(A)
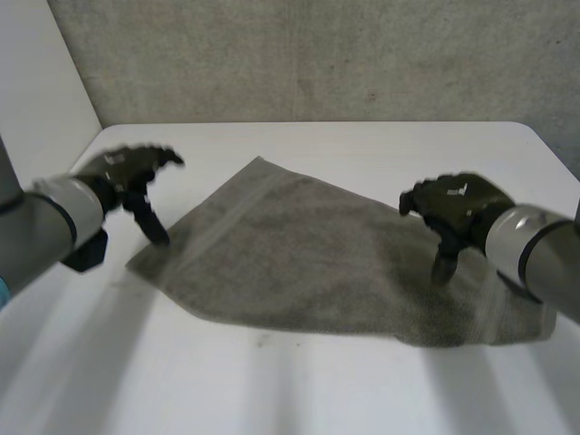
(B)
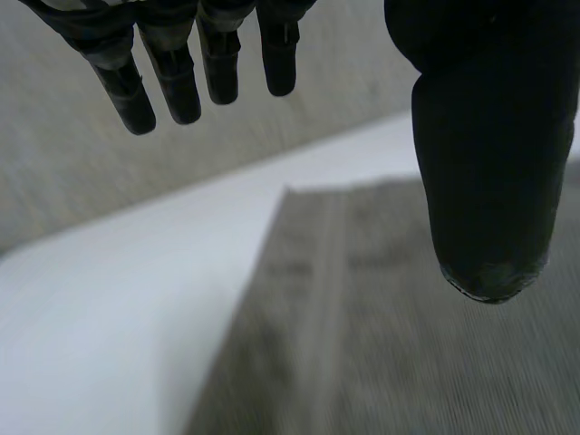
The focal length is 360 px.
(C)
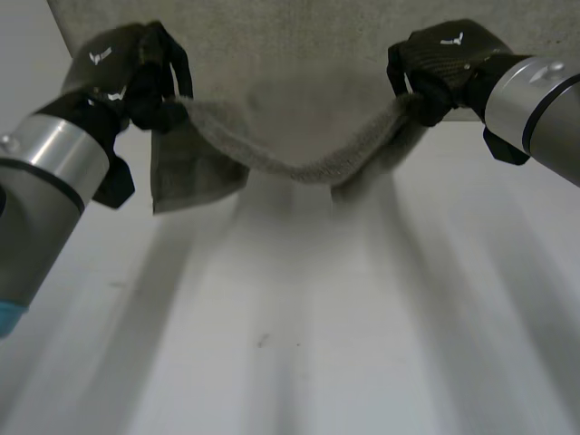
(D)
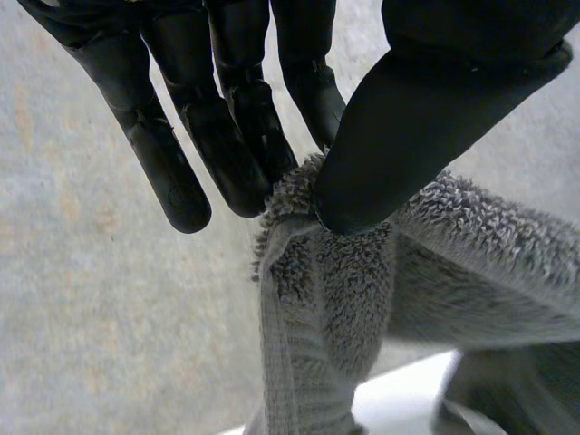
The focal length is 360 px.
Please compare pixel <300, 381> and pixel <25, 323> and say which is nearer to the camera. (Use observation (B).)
Pixel <300, 381>
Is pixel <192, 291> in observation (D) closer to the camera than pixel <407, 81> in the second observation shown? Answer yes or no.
Yes
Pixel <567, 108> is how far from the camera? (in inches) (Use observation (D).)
Approx. 39.9in
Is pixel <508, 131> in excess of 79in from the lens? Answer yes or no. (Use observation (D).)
No
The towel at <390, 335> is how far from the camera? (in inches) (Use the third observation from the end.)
Approx. 11.7in
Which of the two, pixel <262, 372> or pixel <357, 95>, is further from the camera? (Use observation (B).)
Pixel <357, 95>
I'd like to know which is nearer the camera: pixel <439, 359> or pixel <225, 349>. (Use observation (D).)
Pixel <225, 349>
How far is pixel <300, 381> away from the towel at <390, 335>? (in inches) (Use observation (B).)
Approx. 3.3in
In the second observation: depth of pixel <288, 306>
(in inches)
Approx. 13.8in
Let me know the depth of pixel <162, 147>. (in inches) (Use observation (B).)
Approx. 25.1in
